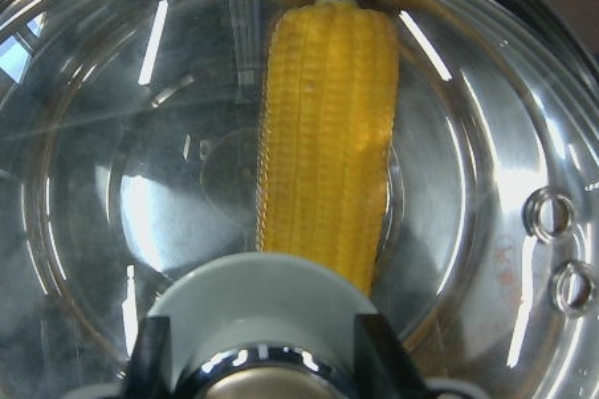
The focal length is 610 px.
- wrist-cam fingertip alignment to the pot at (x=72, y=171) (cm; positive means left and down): 7.2, -2.9
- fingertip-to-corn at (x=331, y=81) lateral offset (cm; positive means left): -2.9
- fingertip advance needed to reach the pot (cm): 9.8
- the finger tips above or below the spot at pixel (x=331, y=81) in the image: below
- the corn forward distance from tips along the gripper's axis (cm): 6.6
